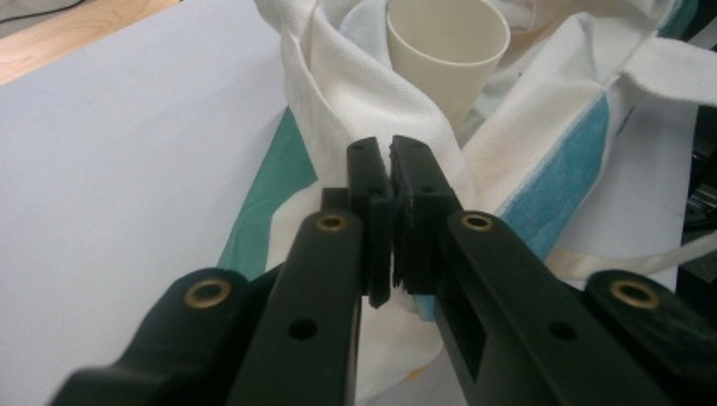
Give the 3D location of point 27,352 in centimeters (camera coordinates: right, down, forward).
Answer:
(-16.6, 7.6, 18.4)

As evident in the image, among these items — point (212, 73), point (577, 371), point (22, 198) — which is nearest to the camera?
point (577, 371)

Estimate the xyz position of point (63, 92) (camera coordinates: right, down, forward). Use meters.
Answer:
(-0.238, -0.089, 0.295)

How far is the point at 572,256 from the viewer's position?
0.809 ft

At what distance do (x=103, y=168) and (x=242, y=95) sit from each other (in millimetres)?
118

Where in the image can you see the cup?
(443, 43)

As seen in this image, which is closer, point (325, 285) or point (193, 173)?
point (325, 285)

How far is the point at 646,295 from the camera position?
0.205ft

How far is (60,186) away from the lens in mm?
244

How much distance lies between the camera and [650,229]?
26.6 centimetres

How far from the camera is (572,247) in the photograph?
0.251m

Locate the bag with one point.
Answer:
(339, 83)

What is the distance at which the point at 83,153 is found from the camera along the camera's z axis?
26.1cm

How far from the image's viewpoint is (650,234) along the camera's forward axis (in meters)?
0.263

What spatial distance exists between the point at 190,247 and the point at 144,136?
0.357 ft

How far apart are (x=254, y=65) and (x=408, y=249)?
0.985ft

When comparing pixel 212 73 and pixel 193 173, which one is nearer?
pixel 193 173

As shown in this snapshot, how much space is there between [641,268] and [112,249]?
1.120 feet

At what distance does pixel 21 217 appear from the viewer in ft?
0.748
